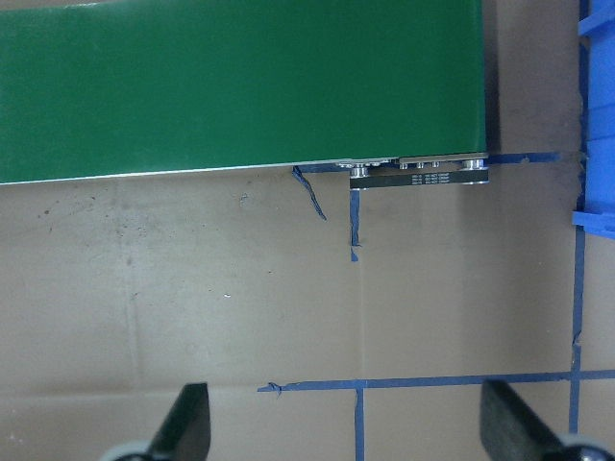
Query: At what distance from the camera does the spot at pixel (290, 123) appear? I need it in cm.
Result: About 39.3 cm
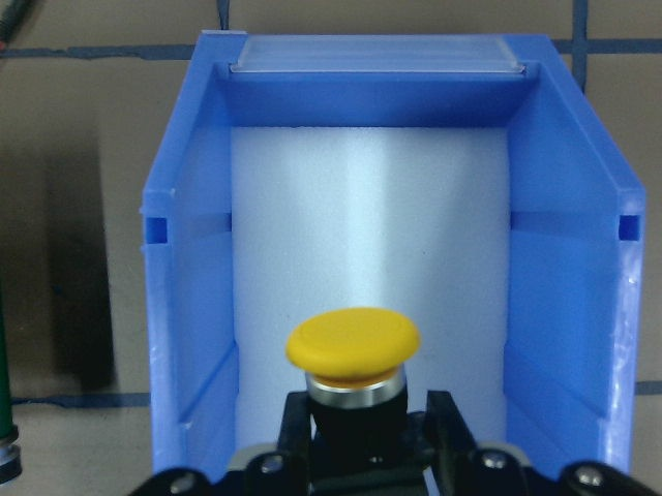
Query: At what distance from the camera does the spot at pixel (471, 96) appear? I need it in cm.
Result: About 27.0 cm
